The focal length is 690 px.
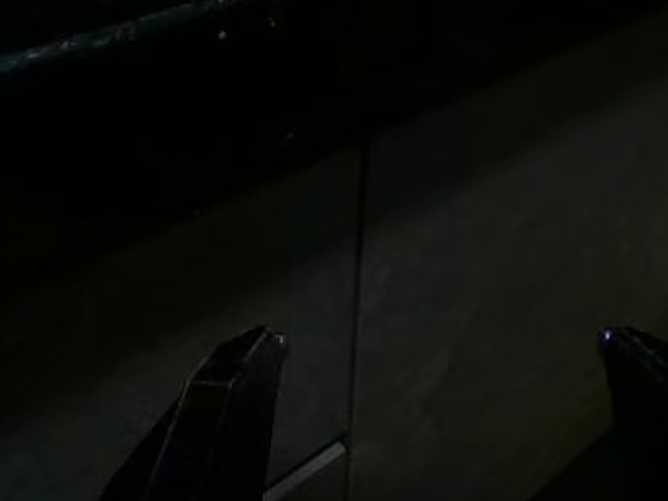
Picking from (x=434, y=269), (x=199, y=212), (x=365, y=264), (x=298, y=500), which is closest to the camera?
(x=199, y=212)

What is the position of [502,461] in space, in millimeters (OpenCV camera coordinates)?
(143, 181, 570)

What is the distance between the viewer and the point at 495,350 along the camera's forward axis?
0.38m

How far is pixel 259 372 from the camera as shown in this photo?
103mm

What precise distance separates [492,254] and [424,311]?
0.04m

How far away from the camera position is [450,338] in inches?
12.96

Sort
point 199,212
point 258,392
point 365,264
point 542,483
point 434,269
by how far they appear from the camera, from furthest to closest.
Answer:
point 542,483
point 434,269
point 365,264
point 199,212
point 258,392

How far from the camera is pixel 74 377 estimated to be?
0.605 ft

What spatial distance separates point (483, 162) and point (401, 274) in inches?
2.06

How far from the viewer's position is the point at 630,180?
0.36 metres

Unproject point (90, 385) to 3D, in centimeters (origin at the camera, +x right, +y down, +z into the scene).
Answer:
(-6.6, 3.7, 19.0)

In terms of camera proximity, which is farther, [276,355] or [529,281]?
[529,281]

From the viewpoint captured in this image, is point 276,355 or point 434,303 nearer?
point 276,355

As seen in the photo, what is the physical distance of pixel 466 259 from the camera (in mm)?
289

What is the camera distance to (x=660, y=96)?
320 mm

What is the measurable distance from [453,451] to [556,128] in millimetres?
257

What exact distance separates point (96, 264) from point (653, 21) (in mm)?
234

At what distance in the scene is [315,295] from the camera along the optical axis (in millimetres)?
231

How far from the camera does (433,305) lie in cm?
29.3

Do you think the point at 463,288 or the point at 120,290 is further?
the point at 463,288

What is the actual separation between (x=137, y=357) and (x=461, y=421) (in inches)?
10.74

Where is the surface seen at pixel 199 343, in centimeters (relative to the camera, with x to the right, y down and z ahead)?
(-4.0, 2.8, 20.8)

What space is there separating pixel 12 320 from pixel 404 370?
19.3cm
